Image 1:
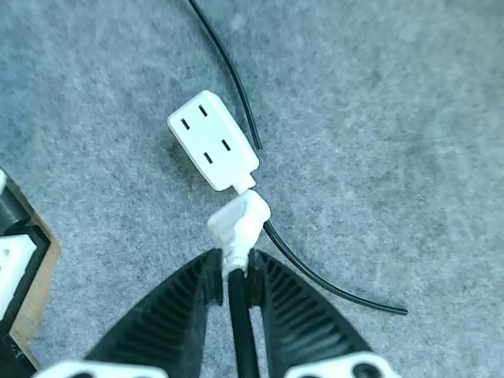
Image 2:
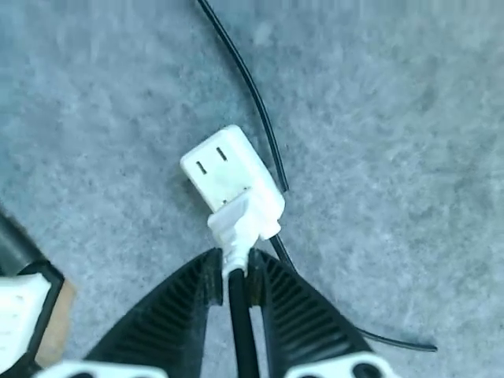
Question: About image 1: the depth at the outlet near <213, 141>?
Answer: Approx. 18.7 cm

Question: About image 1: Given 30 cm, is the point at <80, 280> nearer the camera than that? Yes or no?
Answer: Yes

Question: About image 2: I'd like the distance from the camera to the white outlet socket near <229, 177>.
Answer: Approx. 16.2 cm

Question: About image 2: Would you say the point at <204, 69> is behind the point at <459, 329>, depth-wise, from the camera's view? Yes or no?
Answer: No

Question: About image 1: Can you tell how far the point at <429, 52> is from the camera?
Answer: Approx. 21.3 cm

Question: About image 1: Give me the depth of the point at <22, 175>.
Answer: Approx. 20.1 cm

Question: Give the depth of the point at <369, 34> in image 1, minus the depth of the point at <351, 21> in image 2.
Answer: 4.4 cm

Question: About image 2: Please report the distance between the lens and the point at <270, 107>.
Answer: Approx. 17.4 cm

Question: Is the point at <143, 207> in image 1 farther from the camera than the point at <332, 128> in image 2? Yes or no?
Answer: Yes

